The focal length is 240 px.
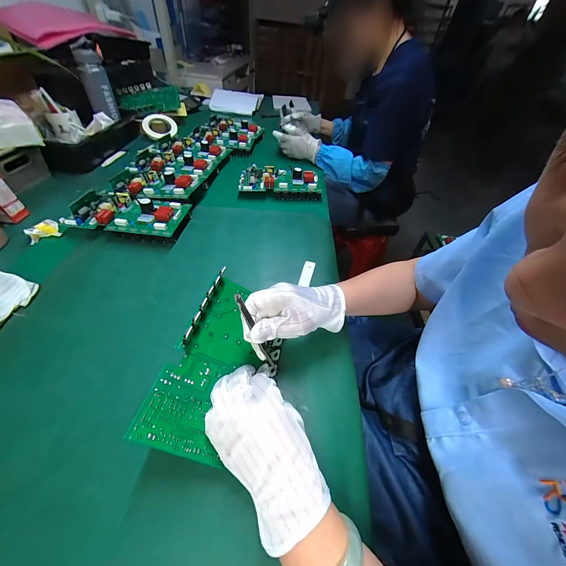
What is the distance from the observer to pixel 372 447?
13.20 inches

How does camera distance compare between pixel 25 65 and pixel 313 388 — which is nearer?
pixel 313 388

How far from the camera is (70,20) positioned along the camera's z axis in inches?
35.51

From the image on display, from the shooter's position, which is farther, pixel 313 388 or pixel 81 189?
pixel 81 189

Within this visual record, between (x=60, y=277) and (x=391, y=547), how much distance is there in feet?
2.136

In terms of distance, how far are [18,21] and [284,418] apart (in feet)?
5.234

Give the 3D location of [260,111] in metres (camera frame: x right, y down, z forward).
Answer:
(-0.108, -0.822, 1.151)

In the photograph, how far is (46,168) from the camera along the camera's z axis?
2.033 ft

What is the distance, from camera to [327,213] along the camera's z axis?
621 millimetres

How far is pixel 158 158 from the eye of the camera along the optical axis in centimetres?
66.0

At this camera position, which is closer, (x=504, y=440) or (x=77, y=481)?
(x=504, y=440)

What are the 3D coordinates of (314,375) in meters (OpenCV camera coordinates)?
(0.046, 0.133, 0.346)

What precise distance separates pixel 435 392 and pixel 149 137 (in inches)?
42.11

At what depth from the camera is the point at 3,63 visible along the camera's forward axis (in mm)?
687

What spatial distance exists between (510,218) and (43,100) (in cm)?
110.3

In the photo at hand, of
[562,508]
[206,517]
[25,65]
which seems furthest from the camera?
[25,65]

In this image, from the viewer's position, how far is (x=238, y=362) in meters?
0.312

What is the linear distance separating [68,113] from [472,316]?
113.5cm

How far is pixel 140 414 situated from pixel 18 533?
0.147 metres

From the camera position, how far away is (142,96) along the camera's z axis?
907 millimetres

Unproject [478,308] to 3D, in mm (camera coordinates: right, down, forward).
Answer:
(230, 30, 283)

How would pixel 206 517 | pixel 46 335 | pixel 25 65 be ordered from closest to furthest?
1. pixel 206 517
2. pixel 46 335
3. pixel 25 65

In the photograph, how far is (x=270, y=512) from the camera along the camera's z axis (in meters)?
0.201
